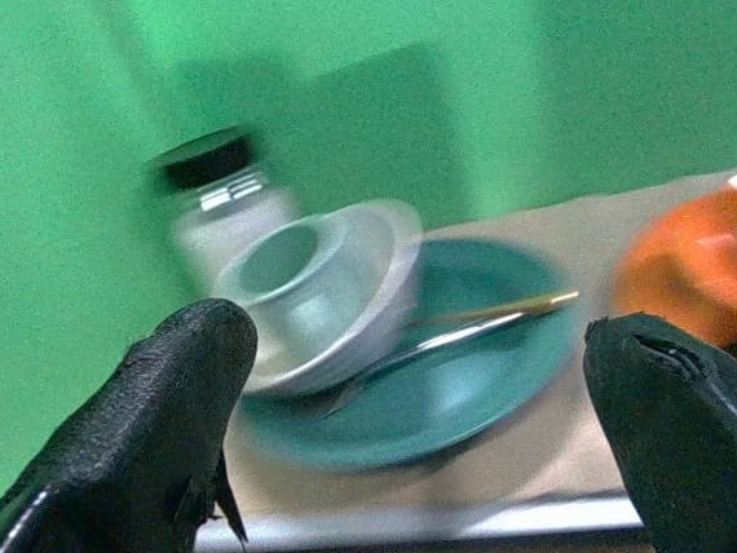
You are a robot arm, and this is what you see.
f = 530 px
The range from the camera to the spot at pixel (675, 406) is 74 mm.
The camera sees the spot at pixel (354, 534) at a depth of 269 mm.
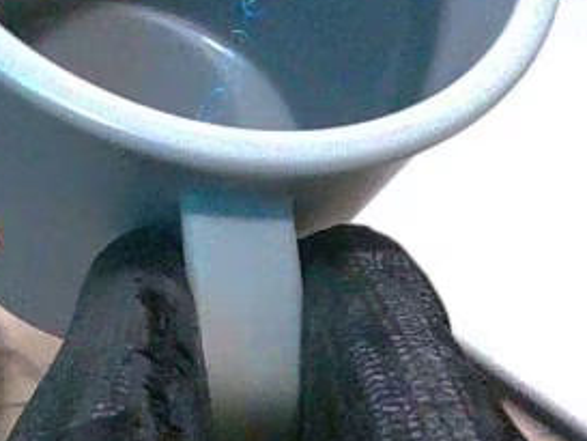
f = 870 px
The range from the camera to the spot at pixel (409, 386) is 66 mm.
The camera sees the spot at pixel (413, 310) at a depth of 75 mm.
